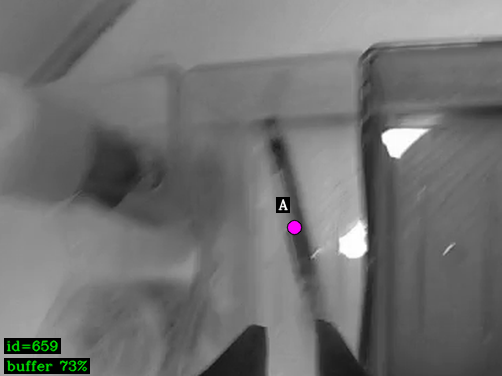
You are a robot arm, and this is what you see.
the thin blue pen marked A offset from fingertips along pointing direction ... 118 mm
